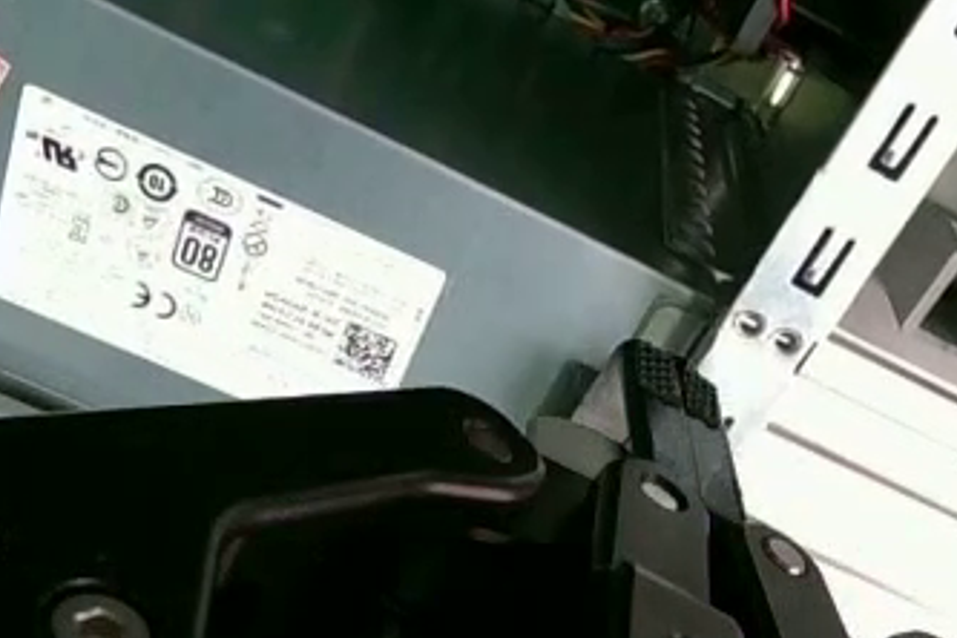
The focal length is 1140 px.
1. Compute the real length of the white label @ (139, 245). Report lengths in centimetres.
7.7 cm
